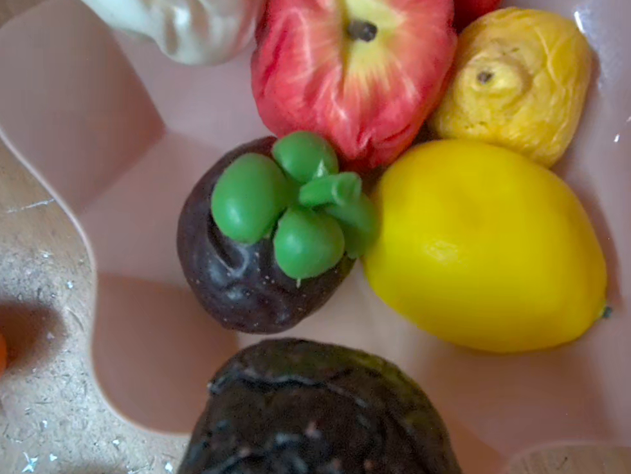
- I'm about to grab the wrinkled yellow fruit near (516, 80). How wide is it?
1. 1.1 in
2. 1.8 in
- 2
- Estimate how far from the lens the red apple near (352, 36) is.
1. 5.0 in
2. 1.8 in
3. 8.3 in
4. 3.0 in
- 1
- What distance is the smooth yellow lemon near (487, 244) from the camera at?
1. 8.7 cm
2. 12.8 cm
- 2
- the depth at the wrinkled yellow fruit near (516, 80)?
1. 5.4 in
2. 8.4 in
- 1
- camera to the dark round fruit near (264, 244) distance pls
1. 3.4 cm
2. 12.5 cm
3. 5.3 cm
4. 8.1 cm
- 2
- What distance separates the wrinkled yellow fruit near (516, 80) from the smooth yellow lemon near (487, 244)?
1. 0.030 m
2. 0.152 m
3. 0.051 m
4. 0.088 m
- 3
